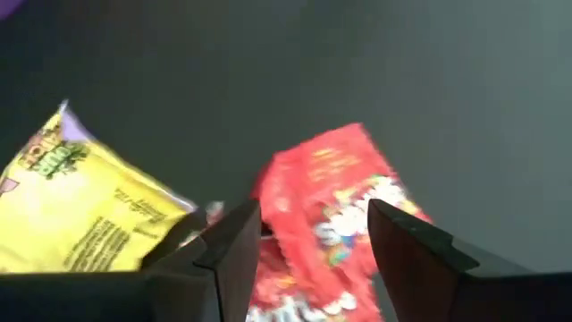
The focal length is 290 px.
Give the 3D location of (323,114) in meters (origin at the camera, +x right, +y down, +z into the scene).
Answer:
(0.020, -0.027, 0.170)

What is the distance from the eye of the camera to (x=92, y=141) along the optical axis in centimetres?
13.0

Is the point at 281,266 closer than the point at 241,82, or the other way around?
the point at 281,266

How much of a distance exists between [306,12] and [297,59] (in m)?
0.044

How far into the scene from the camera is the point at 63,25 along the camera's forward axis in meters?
0.160

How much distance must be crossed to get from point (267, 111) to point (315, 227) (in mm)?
70

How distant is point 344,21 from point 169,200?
0.168 metres

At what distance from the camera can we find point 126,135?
0.467 ft

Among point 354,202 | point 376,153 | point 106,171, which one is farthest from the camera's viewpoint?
point 376,153

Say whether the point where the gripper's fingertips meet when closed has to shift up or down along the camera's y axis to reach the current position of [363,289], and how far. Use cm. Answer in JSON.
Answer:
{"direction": "down", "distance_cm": 3.8}

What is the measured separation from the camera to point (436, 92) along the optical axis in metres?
0.195

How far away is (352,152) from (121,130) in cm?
12.0

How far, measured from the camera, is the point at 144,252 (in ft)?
0.370

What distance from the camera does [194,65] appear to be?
16.6 centimetres

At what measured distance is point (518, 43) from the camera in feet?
0.774

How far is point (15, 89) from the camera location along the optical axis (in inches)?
5.55

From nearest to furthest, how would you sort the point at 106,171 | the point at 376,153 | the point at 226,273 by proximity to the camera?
the point at 226,273
the point at 106,171
the point at 376,153

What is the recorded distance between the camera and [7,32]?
15.2 cm

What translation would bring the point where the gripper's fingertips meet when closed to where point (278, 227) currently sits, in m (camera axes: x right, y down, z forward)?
(-0.015, 0.011, 0.020)

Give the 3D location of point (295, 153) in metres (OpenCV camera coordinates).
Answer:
(0.003, -0.004, 0.151)

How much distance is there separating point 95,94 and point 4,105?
0.126 ft

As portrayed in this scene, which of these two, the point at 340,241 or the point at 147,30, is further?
the point at 147,30

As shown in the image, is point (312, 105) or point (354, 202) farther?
point (312, 105)

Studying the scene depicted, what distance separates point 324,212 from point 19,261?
121 mm

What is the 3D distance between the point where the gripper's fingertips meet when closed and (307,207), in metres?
0.027

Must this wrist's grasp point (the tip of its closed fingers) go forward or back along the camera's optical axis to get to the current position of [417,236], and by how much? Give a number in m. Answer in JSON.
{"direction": "back", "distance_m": 0.035}

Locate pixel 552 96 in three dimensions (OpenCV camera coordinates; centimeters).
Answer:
(19.9, -5.0, 21.7)
